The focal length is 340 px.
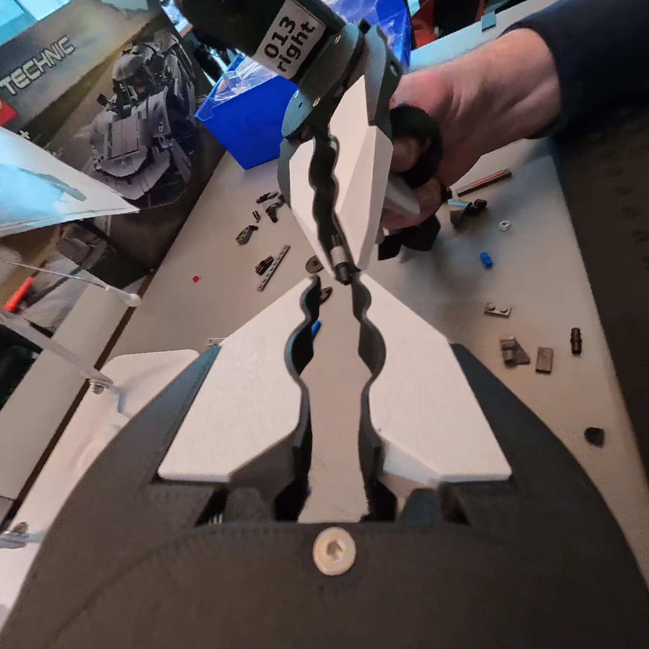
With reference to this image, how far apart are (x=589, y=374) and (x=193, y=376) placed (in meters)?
0.21

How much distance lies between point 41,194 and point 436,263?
0.32 meters

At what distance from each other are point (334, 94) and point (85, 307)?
53.4 cm

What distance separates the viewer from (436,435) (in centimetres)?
7.0

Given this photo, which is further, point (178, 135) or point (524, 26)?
point (178, 135)

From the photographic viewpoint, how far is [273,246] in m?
0.41

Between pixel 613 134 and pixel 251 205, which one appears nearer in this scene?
pixel 613 134

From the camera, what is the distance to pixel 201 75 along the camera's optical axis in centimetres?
60.8

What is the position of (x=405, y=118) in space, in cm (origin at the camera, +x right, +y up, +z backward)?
(4.1, 10.3, -16.6)

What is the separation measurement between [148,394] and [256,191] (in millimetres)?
317

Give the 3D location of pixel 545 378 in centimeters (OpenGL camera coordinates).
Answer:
(13.3, -3.2, -20.2)

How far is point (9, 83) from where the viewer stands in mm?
374

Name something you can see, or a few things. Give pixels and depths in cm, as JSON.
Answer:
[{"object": "grey beam", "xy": [273, 265], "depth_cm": 38.0}, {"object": "set box", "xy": [62, 82], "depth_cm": 41.8}]

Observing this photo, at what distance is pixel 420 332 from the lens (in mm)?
99

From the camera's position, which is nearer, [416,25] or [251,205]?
[251,205]

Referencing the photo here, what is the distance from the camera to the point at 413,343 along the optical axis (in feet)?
0.31

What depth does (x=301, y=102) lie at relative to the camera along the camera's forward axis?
0.692 feet

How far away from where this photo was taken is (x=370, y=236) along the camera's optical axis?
5.72 inches
